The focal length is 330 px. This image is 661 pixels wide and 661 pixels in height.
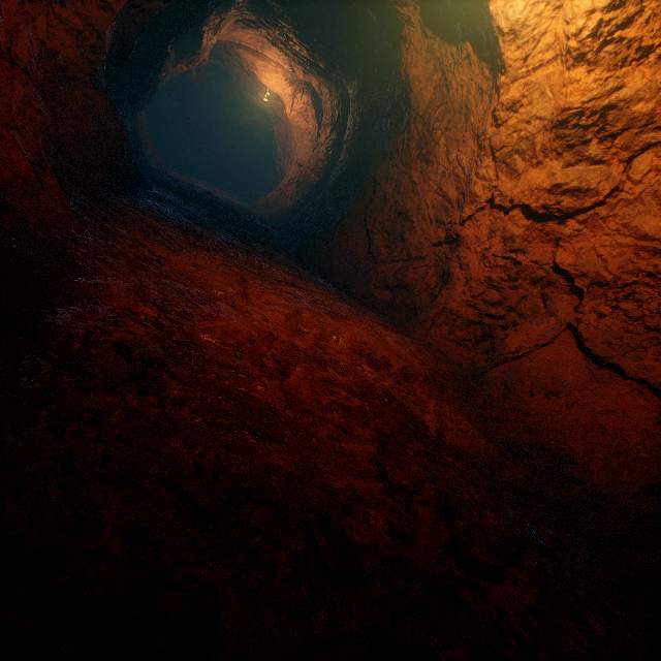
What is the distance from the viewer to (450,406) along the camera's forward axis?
3291 mm

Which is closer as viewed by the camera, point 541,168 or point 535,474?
point 535,474

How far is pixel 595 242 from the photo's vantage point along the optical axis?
3.71 m

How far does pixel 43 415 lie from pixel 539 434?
3517 mm

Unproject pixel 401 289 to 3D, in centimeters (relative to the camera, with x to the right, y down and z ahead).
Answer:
(128, -74, 598)

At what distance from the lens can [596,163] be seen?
12.0 feet

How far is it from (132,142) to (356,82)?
5776mm

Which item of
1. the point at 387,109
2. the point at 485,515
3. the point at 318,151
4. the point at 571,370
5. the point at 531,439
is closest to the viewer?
the point at 485,515

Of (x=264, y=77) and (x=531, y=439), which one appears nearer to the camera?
(x=531, y=439)

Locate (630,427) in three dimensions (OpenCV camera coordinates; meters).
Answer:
(2.33, 0.75, 2.56)

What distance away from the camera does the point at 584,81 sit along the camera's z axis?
3.40m

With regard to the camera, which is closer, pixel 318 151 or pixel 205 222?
pixel 205 222

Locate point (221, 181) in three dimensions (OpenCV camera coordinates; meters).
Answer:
(-5.66, -7.75, 17.17)

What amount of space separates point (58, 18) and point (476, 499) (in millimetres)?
5509

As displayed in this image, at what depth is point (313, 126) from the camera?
12.3 meters

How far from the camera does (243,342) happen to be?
8.33 ft

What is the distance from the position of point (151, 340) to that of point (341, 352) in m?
1.76

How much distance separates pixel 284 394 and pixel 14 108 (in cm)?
321

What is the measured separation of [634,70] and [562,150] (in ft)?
2.61

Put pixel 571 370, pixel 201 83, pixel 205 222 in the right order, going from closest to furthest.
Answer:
pixel 571 370 → pixel 205 222 → pixel 201 83

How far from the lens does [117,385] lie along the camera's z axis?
5.02 feet

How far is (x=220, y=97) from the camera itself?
1523 centimetres

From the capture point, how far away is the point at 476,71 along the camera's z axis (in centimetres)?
484
